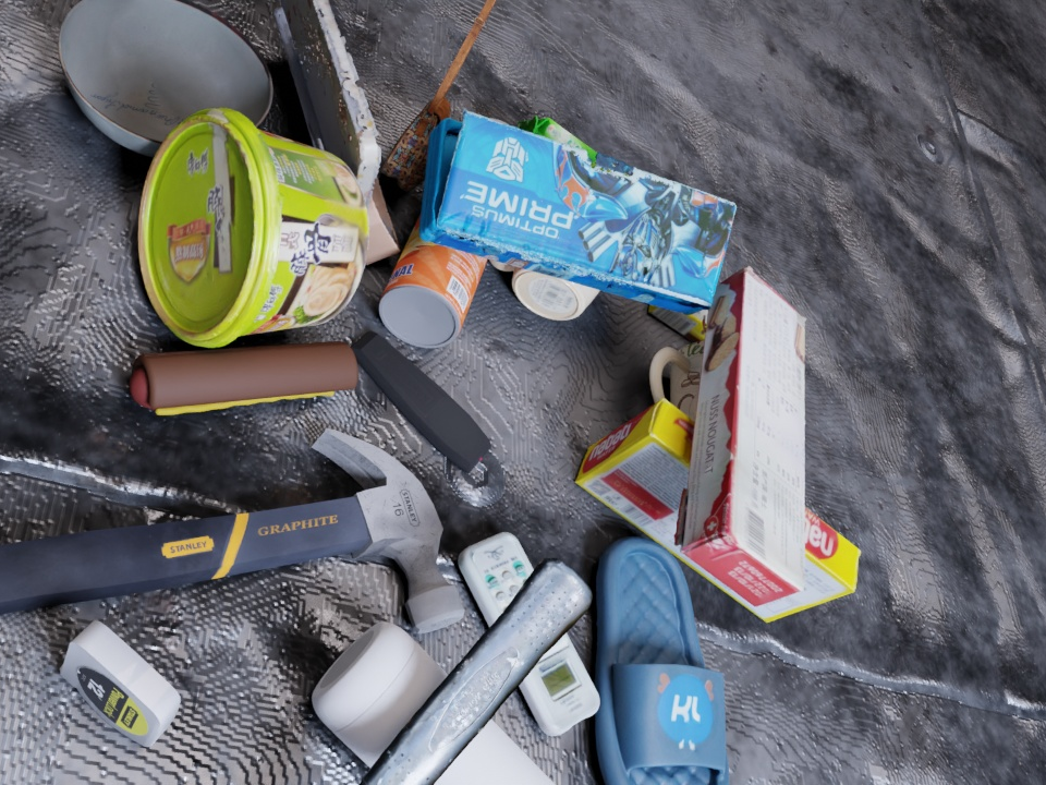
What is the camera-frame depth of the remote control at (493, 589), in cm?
66.9
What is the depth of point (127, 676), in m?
0.503
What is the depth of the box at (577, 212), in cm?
74.5
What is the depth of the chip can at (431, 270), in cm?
78.8
